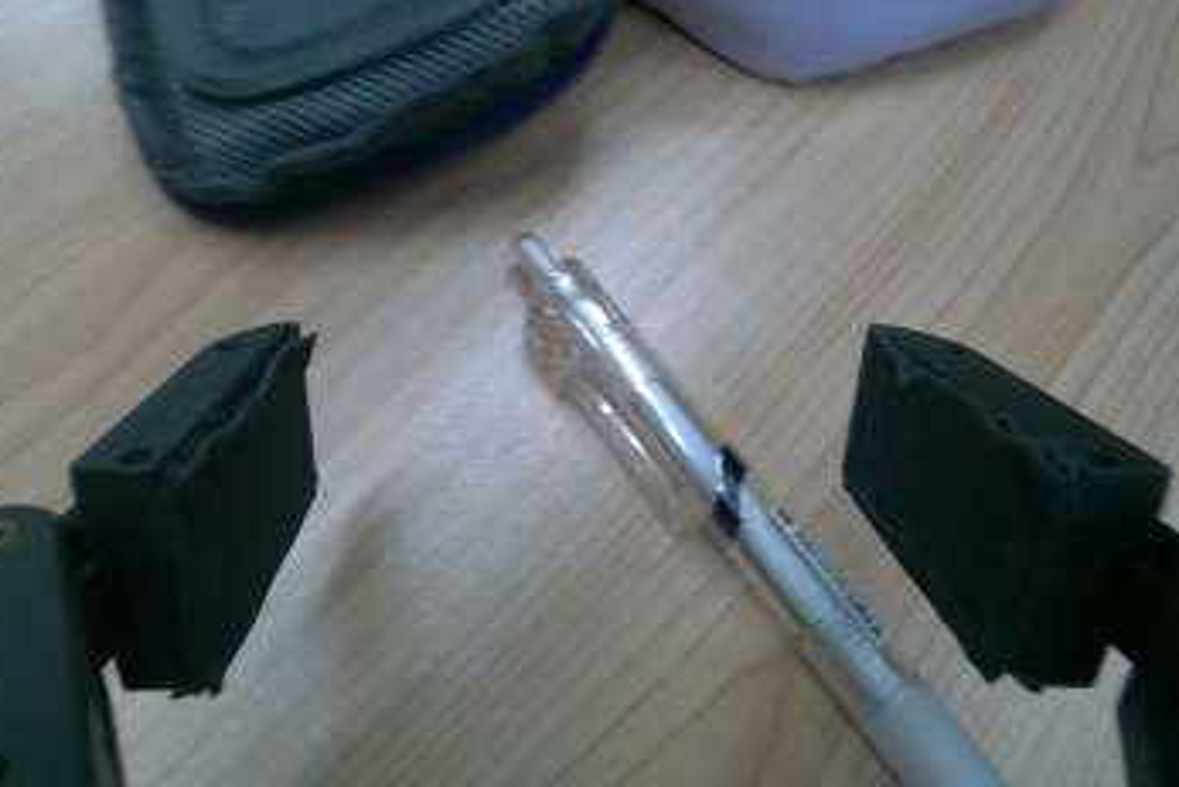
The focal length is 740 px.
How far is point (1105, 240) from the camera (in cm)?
15.3
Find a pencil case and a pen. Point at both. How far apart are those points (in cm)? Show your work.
Pencil case: at (311, 80), depth ≈ 13.7 cm
Pen: at (587, 345), depth ≈ 12.9 cm
Difference across the image ≈ 7.1 cm
Depth difference = 13.7 - 12.9 = 0.8 cm
Straight-line distance = √(difference across the image² + depth difference²) = √(7.1² + 0.8²) = 7.1 cm
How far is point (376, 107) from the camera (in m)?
0.135
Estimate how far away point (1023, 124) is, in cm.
16.6
